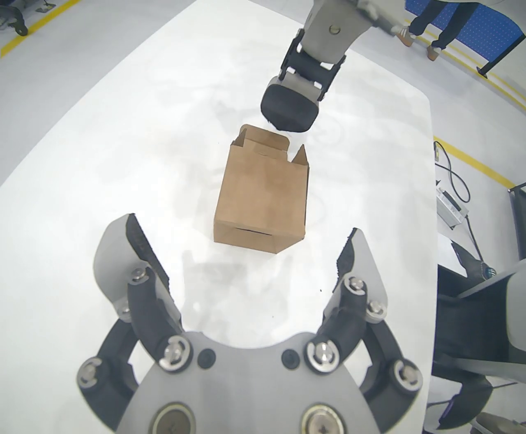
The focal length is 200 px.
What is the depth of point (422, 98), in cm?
45.1
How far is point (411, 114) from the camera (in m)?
0.416
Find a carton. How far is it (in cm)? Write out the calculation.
Location: (263, 197)
Edges: (222, 181), (307, 198)
Apparent span = √((307 - 222)² + (198 - 181)²) = 87 px
True span ≈ 8.0 cm
Depth = focal length · true span / apparent span = 200 · 8.0 / 87 = 18.4 cm
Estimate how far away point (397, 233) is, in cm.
30.0
